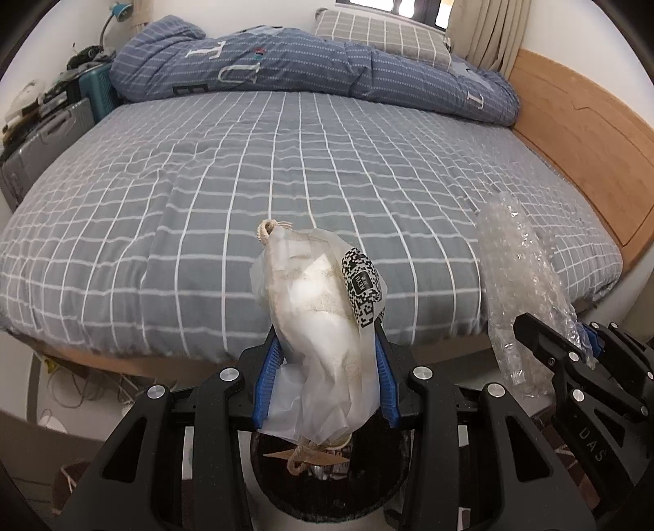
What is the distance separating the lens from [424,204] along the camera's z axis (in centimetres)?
33.6

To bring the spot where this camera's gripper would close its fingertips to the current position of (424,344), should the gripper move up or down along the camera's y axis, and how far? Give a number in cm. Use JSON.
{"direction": "down", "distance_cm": 5.2}

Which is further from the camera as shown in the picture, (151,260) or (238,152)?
(238,152)

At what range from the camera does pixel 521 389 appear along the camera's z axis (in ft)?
0.362

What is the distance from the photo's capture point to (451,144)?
0.569m

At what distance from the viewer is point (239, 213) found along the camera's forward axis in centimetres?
27.6

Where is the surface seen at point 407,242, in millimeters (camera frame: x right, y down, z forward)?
(94, -28, 271)

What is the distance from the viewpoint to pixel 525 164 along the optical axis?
66.7 centimetres

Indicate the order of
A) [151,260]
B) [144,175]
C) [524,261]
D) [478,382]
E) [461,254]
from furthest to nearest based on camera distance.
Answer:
[478,382] > [144,175] > [461,254] > [151,260] > [524,261]

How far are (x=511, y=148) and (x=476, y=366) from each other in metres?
0.914

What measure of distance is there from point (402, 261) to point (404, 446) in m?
0.346

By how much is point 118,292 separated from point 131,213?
0.406 ft

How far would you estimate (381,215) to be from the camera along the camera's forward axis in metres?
0.301

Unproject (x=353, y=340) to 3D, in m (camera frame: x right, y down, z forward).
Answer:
(0.011, 0.026, 0.088)

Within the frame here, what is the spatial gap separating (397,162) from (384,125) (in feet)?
0.867

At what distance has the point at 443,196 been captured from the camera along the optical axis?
1.200ft

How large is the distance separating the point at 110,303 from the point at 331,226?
266mm

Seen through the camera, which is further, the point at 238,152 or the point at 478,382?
the point at 478,382

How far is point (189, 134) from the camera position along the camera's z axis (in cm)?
42.1

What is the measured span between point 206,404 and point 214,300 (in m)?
0.168

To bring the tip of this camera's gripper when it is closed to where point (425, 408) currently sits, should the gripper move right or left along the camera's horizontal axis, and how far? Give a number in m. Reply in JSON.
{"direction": "right", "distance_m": 0.030}

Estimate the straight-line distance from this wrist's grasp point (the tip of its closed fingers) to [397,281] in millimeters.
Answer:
139

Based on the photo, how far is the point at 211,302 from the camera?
214 millimetres

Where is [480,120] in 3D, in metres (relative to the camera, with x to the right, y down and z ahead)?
(0.772, -0.731, 0.904)

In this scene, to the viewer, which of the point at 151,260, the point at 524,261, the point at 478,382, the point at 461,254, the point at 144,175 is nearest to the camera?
the point at 524,261

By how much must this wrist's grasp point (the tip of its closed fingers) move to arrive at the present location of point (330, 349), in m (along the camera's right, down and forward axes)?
(0.003, -0.007, -0.048)

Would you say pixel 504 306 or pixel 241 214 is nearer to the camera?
pixel 504 306
